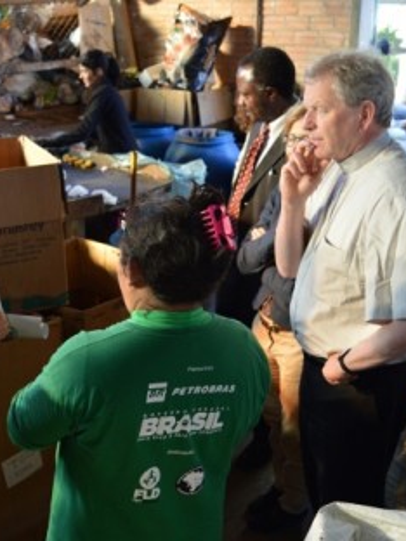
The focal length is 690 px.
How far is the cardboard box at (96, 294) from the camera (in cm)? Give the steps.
Edge pixels: (75, 237), (75, 334)
Physical size ≈ 38.5 cm
Apparent size = 334 - 237 = 97 px
Distance from the camera = focal length · physical size / apparent size = 690 · 38.5 / 97 = 273.9 cm
